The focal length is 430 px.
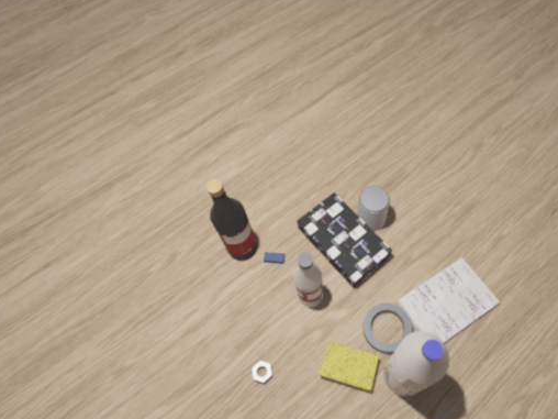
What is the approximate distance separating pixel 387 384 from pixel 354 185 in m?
0.507

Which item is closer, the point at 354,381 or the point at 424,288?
the point at 354,381

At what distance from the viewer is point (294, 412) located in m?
0.918

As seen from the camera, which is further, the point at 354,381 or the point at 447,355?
the point at 354,381

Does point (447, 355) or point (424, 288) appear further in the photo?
point (424, 288)

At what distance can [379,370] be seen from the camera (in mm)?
936

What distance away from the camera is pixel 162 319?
1048 millimetres

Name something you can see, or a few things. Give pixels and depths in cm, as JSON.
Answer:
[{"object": "bottle", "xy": [308, 280], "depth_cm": 88.0}, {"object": "sponge", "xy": [348, 366], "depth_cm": 92.0}, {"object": "book", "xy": [448, 301], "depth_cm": 97.4}, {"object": "box", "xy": [344, 240], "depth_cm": 103.6}]

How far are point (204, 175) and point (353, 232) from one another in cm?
45.1

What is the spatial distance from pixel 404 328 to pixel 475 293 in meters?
0.193

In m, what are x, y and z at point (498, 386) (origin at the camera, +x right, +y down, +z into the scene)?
(0.471, 0.381, 0.890)

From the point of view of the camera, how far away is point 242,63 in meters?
1.414

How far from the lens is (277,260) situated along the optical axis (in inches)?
41.99

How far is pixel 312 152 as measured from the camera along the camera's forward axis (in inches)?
48.21

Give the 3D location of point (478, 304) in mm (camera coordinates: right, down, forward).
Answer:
(461, 219, 964)

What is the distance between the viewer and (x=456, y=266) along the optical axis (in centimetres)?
101.1

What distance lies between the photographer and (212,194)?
0.846m

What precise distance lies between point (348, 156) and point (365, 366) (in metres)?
0.565
